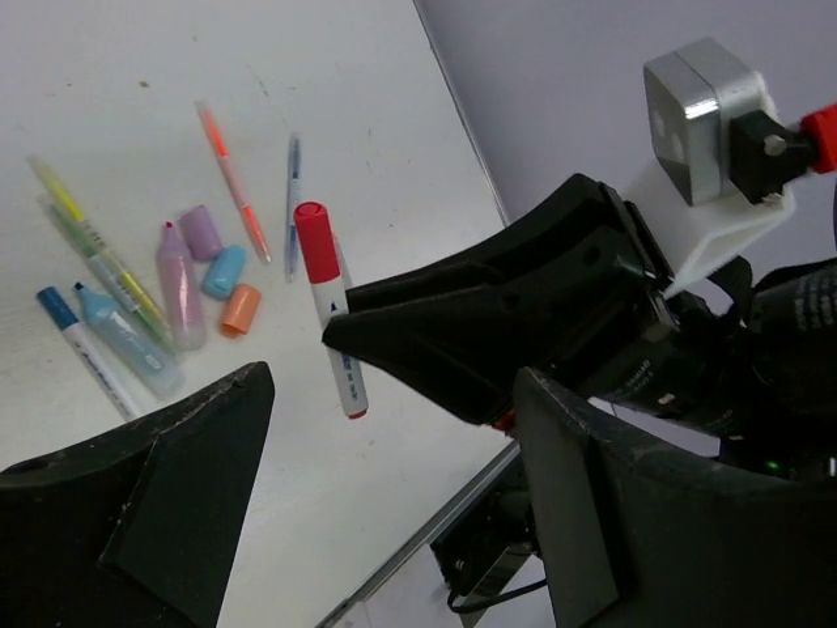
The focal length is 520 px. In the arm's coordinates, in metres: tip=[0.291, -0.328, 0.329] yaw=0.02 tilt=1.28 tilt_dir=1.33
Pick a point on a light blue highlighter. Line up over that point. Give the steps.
Light blue highlighter: pixel (152, 365)
Going straight down, the gripper lands at: (127, 432)
Error right in the image ~ 0.006 m
Error up in the image ~ 0.049 m
Image right, in the arm's axes = (cos(yaw), sin(yaw)) = (cos(0.02), sin(0.02)) = (1.000, 0.020)
Image up, in the arm's axes = (-sin(yaw), cos(yaw)) = (-0.020, 1.000)
Move = error right * image right + error up * image up = 0.006 * (1.000, 0.020) + 0.049 * (-0.020, 1.000) = (0.005, 0.049) m
Target = tip + move = (0.291, -0.328) + (0.005, 0.049) = (0.296, -0.279) m
Distance to move = sqrt(0.005**2 + 0.049**2) = 0.049 m
Lined up already (within 0.02 m)? 0.049 >= 0.02, so no
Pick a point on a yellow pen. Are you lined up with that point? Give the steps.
Yellow pen: pixel (126, 288)
Going straight down, the gripper lands at: (127, 432)
Error right in the image ~ -0.020 m
Error up in the image ~ 0.104 m
Image right, in the arm's axes = (cos(yaw), sin(yaw)) = (cos(0.02), sin(0.02)) = (1.000, 0.020)
Image up, in the arm's axes = (-sin(yaw), cos(yaw)) = (-0.020, 1.000)
Move = error right * image right + error up * image up = -0.020 * (1.000, 0.020) + 0.104 * (-0.020, 1.000) = (-0.022, 0.104) m
Target = tip + move = (0.291, -0.328) + (-0.022, 0.104) = (0.269, -0.224) m
Distance to move = sqrt((-0.022)**2 + 0.104**2) = 0.106 m
Lined up (within 0.02 m)? 0.106 >= 0.02, so no
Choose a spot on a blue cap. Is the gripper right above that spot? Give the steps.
Blue cap: pixel (50, 300)
Going straight down, the gripper lands at: (127, 432)
Error right in the image ~ -0.064 m
Error up in the image ~ 0.086 m
Image right, in the arm's axes = (cos(yaw), sin(yaw)) = (cos(0.02), sin(0.02)) = (1.000, 0.020)
Image up, in the arm's axes = (-sin(yaw), cos(yaw)) = (-0.020, 1.000)
Move = error right * image right + error up * image up = -0.064 * (1.000, 0.020) + 0.086 * (-0.020, 1.000) = (-0.066, 0.085) m
Target = tip + move = (0.291, -0.328) + (-0.066, 0.085) = (0.225, -0.243) m
Distance to move = sqrt((-0.066)**2 + 0.085**2) = 0.108 m
Lined up (within 0.02 m)? 0.108 >= 0.02, so no
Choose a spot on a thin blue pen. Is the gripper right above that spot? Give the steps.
Thin blue pen: pixel (294, 183)
Going straight down, the gripper lands at: (127, 432)
Error right in the image ~ 0.109 m
Error up in the image ~ 0.242 m
Image right, in the arm's axes = (cos(yaw), sin(yaw)) = (cos(0.02), sin(0.02)) = (1.000, 0.020)
Image up, in the arm's axes = (-sin(yaw), cos(yaw)) = (-0.020, 1.000)
Move = error right * image right + error up * image up = 0.109 * (1.000, 0.020) + 0.242 * (-0.020, 1.000) = (0.104, 0.244) m
Target = tip + move = (0.291, -0.328) + (0.104, 0.244) = (0.395, -0.084) m
Distance to move = sqrt(0.104**2 + 0.244**2) = 0.265 m
Lined up (within 0.02 m)? 0.265 >= 0.02, so no
